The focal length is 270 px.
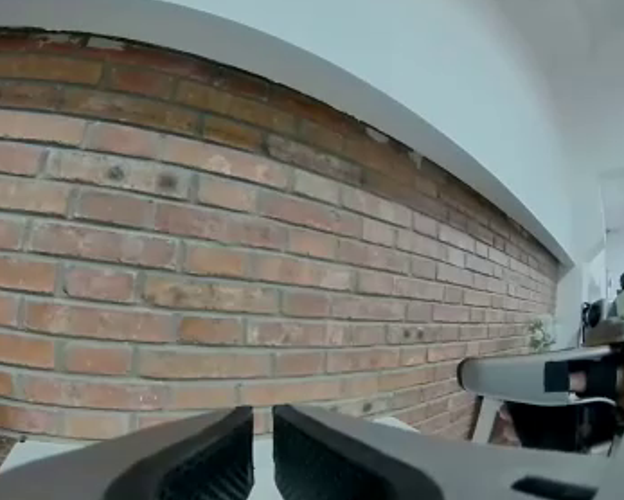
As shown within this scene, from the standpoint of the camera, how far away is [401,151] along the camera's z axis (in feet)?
2.356

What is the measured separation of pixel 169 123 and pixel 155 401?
474mm

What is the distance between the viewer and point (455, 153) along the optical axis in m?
0.661

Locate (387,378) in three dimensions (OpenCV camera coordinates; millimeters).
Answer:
(198, 316, 642)

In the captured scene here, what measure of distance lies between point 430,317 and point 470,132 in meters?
0.503

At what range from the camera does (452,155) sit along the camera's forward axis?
67.4 cm

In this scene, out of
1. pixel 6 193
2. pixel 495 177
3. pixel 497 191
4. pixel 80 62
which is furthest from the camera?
pixel 497 191

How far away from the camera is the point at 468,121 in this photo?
668mm

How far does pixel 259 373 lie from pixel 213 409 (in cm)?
10.7

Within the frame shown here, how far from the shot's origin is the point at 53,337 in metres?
0.279

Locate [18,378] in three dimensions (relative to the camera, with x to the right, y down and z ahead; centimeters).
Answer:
(-43.3, 19.0, 23.5)

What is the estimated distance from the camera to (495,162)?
74.3cm

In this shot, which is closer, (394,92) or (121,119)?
(121,119)

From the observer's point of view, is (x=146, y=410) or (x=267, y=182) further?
(x=267, y=182)

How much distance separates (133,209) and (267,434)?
1.573 feet

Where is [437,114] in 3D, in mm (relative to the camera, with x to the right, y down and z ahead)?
(289, -305, 582)

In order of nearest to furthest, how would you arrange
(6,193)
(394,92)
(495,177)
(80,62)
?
(6,193) → (80,62) → (394,92) → (495,177)

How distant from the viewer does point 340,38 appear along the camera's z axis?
440mm

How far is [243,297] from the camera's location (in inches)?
17.89

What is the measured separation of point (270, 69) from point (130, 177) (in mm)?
305

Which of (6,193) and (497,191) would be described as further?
(497,191)

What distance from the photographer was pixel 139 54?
1.227ft

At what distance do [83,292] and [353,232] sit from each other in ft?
1.721
